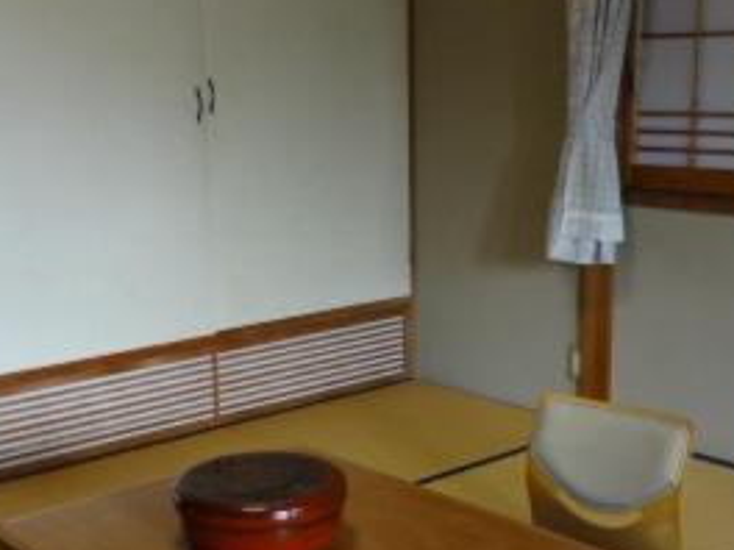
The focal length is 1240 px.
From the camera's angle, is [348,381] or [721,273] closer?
[721,273]

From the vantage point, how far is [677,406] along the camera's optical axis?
4.22 metres

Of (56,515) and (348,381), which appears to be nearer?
(56,515)

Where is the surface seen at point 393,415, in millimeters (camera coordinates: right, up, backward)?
(100, -540, -4733)

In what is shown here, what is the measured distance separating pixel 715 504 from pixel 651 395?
0.65m

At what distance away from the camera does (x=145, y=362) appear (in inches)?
172

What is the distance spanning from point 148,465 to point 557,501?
1.88 m

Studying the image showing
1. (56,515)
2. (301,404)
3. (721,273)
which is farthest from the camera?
(301,404)

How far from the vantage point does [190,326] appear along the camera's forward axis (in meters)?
4.47

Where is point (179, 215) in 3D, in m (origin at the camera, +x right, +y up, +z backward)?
(-0.66, 0.21, -4.39)

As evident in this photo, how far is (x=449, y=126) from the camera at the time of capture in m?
4.91

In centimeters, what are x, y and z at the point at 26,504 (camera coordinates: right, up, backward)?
(-107, -72, -382)

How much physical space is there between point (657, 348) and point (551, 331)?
47cm

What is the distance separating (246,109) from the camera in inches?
178

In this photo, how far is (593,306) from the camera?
4.43 m

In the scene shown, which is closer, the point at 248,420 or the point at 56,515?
the point at 56,515

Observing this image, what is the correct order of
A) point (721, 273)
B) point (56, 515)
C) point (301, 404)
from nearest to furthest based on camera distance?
point (56, 515), point (721, 273), point (301, 404)

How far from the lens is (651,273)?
4258mm

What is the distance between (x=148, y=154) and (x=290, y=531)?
2.34 m

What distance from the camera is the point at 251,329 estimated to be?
4.66m

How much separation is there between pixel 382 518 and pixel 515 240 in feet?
7.81

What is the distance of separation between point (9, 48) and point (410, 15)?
5.57ft

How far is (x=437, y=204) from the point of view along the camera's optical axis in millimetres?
5025
